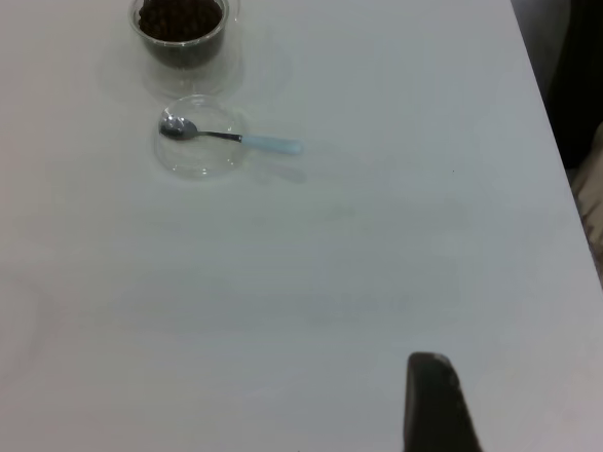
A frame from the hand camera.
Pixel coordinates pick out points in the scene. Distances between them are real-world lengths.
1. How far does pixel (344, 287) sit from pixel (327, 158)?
That's roughly 128 millimeters.
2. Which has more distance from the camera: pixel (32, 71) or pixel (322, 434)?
I'd go with pixel (32, 71).
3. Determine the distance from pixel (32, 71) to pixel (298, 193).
About 291 millimeters, straight-line.
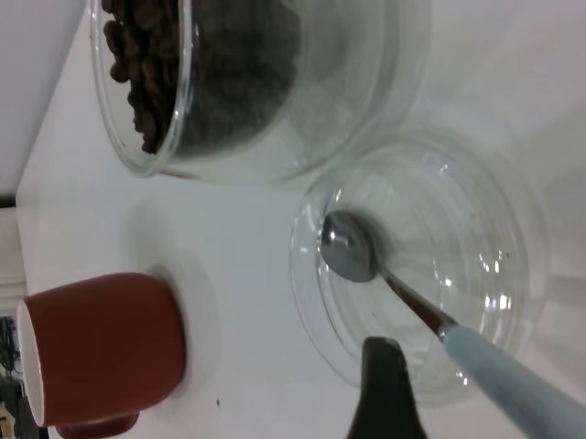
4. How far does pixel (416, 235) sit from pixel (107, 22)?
That's roughly 130 millimeters.
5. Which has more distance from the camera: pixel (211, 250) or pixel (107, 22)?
I'd go with pixel (211, 250).
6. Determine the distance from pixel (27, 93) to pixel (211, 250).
About 417 millimeters, straight-line.
